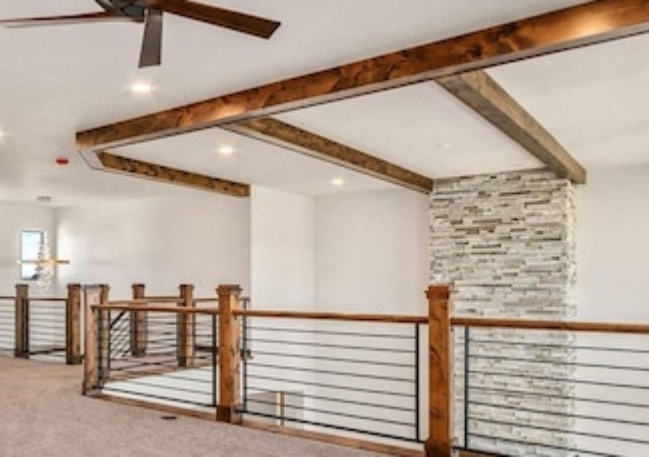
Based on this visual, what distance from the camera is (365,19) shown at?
12.1 feet

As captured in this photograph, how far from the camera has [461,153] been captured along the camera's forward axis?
7100 millimetres

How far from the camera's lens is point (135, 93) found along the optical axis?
15.6 feet

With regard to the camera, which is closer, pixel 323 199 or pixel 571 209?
pixel 571 209

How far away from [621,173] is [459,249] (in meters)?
2.03

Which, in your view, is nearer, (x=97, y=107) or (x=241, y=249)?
(x=97, y=107)

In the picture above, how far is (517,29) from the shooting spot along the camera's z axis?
3786 mm

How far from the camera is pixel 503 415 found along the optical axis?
7.60m

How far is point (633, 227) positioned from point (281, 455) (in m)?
5.76

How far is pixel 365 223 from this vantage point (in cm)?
952

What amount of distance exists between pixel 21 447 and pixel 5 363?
4.57 meters

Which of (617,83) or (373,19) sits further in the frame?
(617,83)

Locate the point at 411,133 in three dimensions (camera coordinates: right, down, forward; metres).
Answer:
(0.82, -0.90, 6.25)

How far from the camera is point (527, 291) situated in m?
7.71

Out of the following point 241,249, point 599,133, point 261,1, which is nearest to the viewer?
point 261,1

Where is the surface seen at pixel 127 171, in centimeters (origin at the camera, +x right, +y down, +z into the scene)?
(-236, -67, 706)

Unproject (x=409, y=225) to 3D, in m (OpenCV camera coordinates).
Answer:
(1.20, 0.00, 9.15)

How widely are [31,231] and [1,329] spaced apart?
215cm

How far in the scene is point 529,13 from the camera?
370 cm

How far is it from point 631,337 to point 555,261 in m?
1.18

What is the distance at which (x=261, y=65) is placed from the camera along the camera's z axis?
170 inches

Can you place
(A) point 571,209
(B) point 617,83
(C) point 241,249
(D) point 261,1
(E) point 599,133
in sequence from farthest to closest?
(C) point 241,249 → (A) point 571,209 → (E) point 599,133 → (B) point 617,83 → (D) point 261,1

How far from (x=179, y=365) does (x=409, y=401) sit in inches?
150
